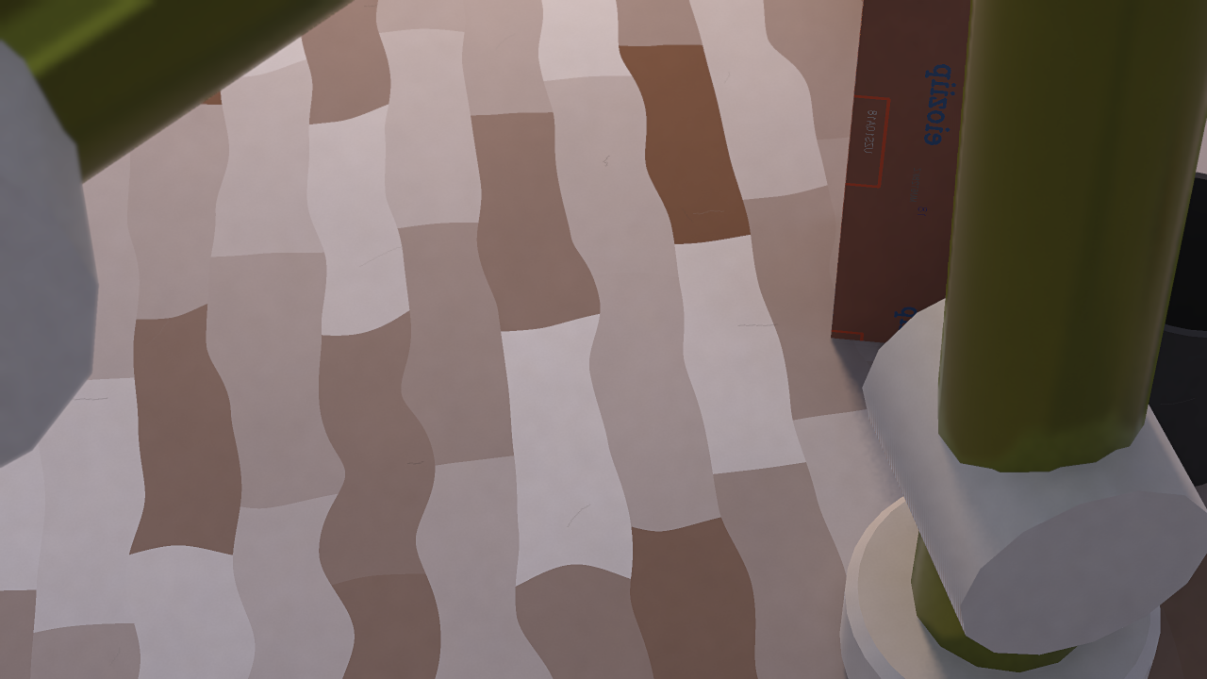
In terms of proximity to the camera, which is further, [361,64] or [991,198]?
[361,64]

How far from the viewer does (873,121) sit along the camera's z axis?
2.589 feet

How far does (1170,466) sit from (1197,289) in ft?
0.675

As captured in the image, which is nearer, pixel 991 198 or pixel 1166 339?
pixel 991 198

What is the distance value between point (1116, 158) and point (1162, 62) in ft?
0.105

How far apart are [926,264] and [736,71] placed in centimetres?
17.9

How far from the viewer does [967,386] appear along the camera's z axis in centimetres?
64.6

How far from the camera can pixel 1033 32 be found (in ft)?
1.749

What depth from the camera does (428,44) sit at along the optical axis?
997mm

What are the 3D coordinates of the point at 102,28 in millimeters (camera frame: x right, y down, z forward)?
(-72, -44, 318)

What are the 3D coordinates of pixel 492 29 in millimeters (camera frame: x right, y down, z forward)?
(-50, -139, 1003)

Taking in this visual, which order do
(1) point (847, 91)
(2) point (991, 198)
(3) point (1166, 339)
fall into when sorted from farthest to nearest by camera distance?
(1) point (847, 91) → (3) point (1166, 339) → (2) point (991, 198)

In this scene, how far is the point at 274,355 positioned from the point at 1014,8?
1.390 ft

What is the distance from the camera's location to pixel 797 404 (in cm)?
86.0

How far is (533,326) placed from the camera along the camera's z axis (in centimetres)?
88.7

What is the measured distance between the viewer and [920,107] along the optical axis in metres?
0.781

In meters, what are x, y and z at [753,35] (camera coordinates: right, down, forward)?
(0.067, -0.136, 0.998)

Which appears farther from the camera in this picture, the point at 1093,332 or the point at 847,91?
the point at 847,91

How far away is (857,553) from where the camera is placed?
77.4 cm

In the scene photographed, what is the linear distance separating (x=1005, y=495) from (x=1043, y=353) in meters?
0.059

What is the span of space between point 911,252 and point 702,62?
189mm

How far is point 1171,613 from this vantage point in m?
0.795

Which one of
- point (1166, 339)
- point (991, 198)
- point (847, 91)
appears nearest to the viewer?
point (991, 198)
